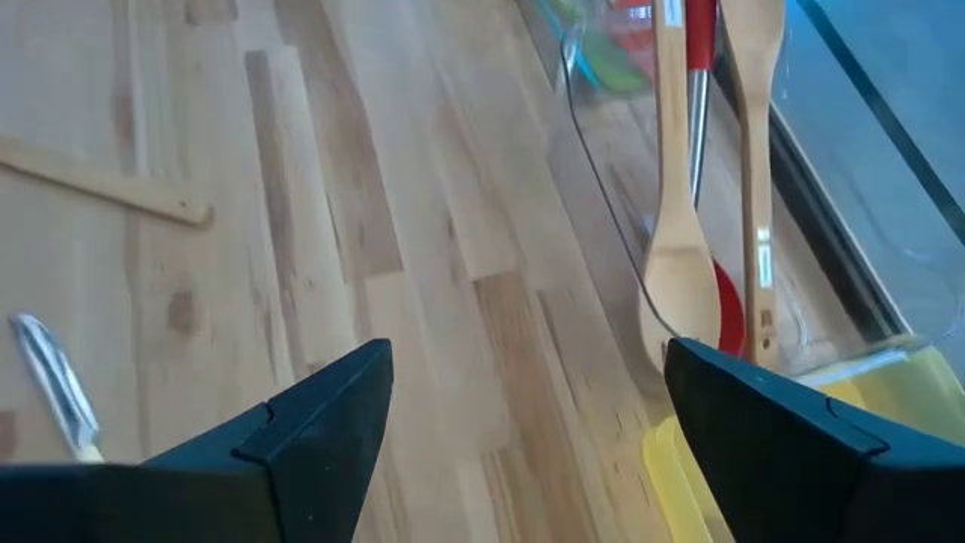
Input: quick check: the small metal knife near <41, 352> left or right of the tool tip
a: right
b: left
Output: b
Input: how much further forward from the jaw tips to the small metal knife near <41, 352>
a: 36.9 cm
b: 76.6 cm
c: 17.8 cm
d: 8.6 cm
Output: c
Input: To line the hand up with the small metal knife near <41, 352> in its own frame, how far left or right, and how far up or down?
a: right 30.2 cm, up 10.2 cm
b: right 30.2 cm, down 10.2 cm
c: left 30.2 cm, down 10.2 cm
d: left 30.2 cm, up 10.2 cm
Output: c
